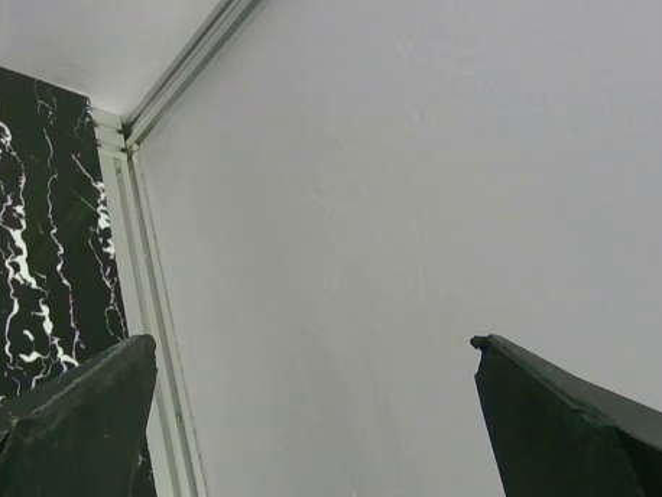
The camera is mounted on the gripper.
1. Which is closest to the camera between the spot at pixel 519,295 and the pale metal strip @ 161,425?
I'd say the spot at pixel 519,295.
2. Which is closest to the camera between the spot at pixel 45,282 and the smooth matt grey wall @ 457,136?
I'd say the smooth matt grey wall @ 457,136.
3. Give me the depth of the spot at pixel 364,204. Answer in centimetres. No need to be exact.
Approximately 49 centimetres.
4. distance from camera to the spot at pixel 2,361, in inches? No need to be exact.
Maybe 18 inches.
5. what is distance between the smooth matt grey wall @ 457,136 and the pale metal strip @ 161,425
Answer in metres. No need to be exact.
They're about 0.38 metres apart.
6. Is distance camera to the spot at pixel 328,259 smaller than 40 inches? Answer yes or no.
Yes
